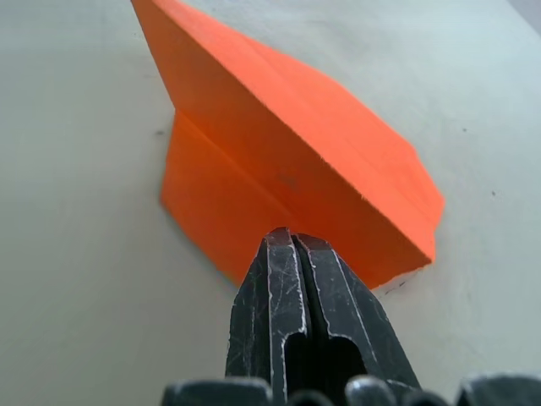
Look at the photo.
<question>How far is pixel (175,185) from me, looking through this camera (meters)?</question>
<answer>0.118 meters</answer>
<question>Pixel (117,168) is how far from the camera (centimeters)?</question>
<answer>12.1 centimeters</answer>
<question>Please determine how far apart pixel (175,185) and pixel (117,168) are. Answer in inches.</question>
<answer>0.9 inches</answer>
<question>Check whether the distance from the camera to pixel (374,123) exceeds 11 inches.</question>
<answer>no</answer>
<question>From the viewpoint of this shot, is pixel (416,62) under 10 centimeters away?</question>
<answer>no</answer>
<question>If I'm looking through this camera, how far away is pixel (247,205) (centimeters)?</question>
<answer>11.2 centimeters</answer>
